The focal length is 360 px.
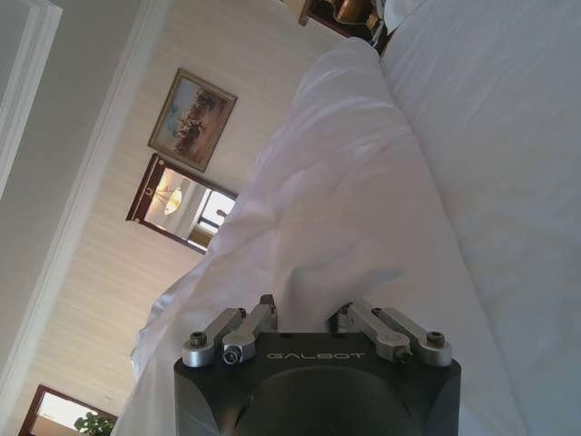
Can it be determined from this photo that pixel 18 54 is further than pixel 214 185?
No

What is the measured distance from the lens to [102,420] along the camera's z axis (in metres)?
4.220

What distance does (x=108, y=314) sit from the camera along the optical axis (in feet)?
12.578

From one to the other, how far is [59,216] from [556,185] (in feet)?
13.238

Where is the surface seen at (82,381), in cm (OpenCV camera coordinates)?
(-232.5, 184.5, 401.0)

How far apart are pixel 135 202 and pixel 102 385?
2.230m

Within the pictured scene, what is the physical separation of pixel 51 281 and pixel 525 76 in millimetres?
4415

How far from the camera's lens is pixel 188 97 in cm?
333.1

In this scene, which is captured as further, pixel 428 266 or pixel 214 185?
pixel 214 185

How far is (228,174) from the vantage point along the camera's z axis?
11.485 feet

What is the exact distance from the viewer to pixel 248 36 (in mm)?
3218

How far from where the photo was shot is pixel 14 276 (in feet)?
10.563

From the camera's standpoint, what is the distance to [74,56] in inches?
103.63

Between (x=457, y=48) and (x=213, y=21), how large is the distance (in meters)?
3.120

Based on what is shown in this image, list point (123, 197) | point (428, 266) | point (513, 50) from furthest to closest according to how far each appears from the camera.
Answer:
point (123, 197), point (513, 50), point (428, 266)

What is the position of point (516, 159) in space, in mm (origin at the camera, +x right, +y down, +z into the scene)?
(215, -57, 330)

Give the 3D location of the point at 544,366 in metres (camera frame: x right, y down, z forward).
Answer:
(0.150, 0.085, 0.205)

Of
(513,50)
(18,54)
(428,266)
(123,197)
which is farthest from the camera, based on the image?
(123,197)

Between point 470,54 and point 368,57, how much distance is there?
52.5 cm

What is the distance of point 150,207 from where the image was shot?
139.05 inches

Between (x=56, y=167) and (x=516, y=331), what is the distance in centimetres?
360.0

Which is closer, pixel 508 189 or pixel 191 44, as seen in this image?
pixel 508 189

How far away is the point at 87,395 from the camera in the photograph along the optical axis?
4050 millimetres
